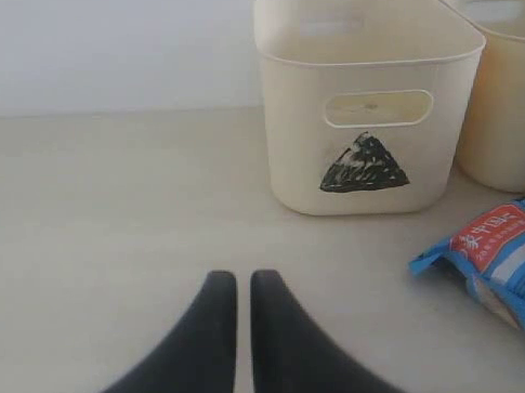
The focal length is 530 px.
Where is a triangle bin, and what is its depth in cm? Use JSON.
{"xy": [292, 133], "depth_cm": 41.8}
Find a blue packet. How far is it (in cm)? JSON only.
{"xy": [519, 275], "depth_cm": 31.5}
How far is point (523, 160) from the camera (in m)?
0.45
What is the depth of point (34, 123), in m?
0.65
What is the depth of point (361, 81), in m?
0.38
